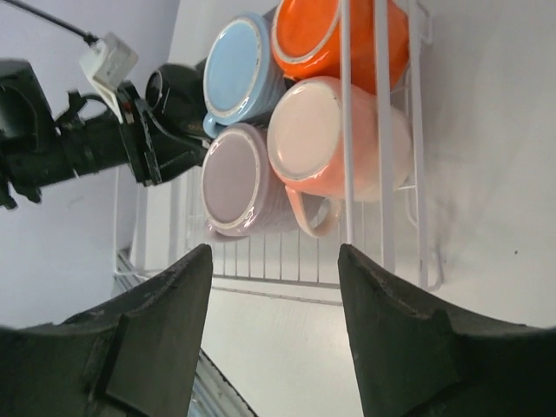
| the orange cup @ 306,28 L/R of the gripper | right |
| jaw tip to the rack @ 294,260 distance | 0.276 m |
| gripper advance needed to reach the light blue mug @ 244,84 | 0.192 m |
| end effector to the orange cup @ 306,28 axial | 0.182 m |
| lateral correction for the light blue mug @ 244,84 | left |
